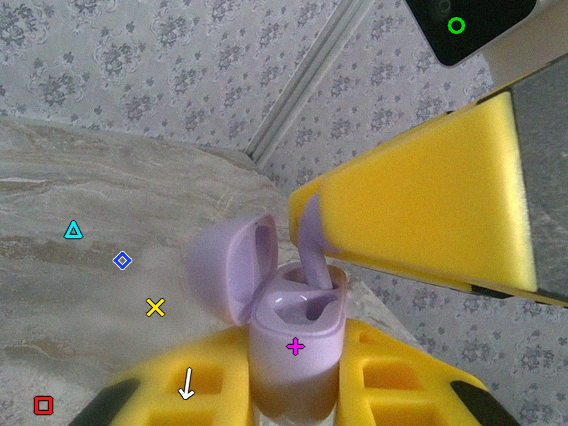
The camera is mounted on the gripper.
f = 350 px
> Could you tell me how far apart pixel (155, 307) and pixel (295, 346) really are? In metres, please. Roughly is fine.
0.30 m.
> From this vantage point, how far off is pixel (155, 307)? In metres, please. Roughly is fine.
0.33 m.
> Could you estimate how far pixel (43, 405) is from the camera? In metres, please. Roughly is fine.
0.22 m.
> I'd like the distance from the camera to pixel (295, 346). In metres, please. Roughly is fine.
0.07 m.
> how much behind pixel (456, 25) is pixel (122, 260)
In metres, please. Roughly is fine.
0.22 m.
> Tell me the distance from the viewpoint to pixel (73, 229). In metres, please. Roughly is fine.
0.34 m.
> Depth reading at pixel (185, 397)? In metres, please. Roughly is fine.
0.06 m.
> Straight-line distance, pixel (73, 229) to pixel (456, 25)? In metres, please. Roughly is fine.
0.36 m.
